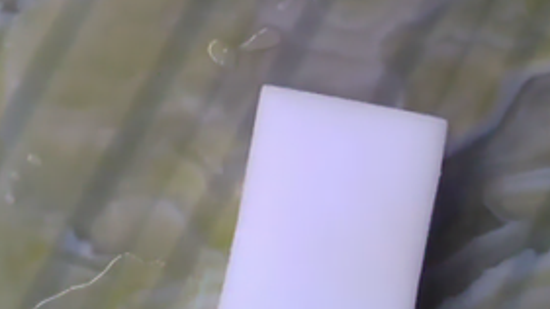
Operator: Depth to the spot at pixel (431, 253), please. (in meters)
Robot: 0.329 meters.
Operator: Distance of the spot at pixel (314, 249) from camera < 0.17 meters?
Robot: No.
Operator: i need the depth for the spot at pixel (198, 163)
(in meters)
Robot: 0.334 meters.
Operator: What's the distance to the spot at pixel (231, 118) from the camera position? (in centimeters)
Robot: 33.3 centimeters.
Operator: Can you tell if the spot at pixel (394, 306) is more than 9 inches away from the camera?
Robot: Yes.
